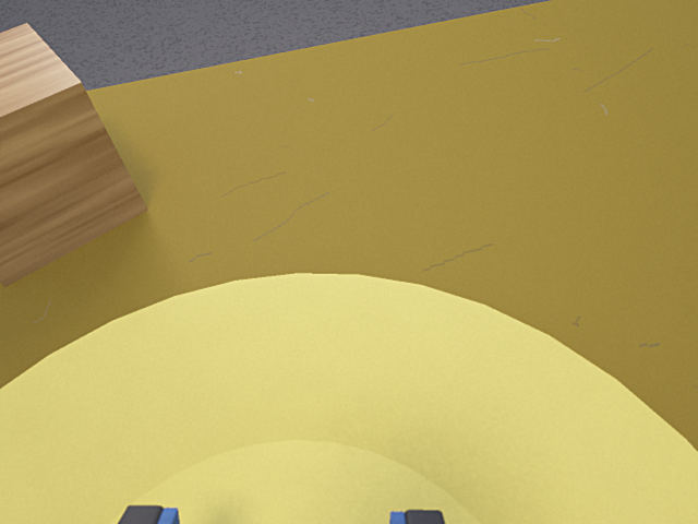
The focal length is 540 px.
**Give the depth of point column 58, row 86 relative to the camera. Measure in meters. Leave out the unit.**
0.153

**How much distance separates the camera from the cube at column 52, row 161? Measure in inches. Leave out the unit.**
6.3

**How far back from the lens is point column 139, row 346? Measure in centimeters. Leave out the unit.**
13.9

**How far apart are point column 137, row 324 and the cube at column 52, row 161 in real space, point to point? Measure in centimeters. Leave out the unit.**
6.0

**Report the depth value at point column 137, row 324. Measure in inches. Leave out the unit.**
5.6

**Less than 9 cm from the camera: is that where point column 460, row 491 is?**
no

